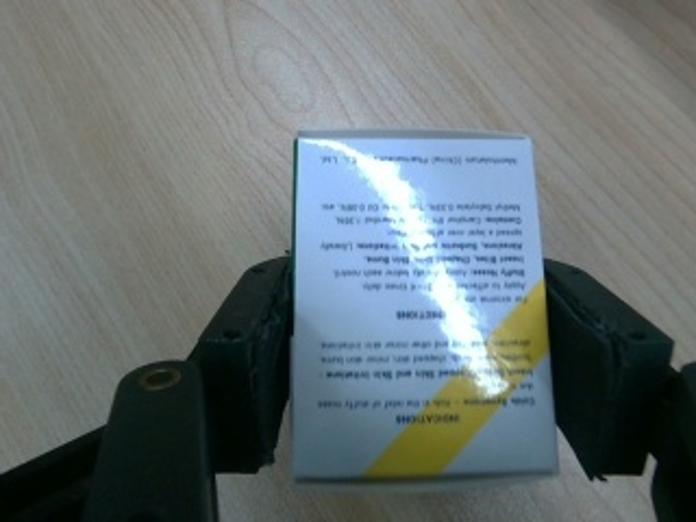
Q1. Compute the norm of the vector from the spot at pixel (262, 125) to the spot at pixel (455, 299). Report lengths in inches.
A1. 3.4 inches.

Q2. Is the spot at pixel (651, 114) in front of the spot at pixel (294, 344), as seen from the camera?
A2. No.

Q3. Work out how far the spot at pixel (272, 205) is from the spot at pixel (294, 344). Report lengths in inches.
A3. 2.5 inches.

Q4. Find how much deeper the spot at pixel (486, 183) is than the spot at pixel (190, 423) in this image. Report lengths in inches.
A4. 1.1 inches.

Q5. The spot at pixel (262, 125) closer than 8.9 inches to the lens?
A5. Yes.

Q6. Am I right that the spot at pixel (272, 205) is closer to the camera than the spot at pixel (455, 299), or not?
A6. No.

